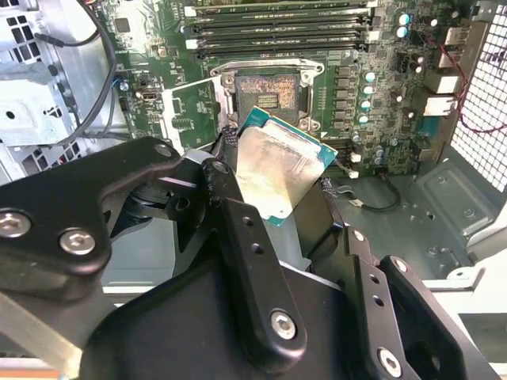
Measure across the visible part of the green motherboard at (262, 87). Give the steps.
True span ≈ 28.2 cm
Opposite edges: (120, 87), (423, 87)
Span in pixels = 423 − 120 = 303 px
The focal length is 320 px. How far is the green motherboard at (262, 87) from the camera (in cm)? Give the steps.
Distance from the camera = focal length × true span ÷ span in pixels = 320 × 28.2 ÷ 303 = 29.8 cm
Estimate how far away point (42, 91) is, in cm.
21.6
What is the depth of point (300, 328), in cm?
6.3
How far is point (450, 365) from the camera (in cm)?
7.8
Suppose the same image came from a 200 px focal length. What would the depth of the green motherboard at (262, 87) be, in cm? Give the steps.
Distance from the camera = focal length × true span ÷ span in pixels = 200 × 28.2 ÷ 303 = 18.6 cm
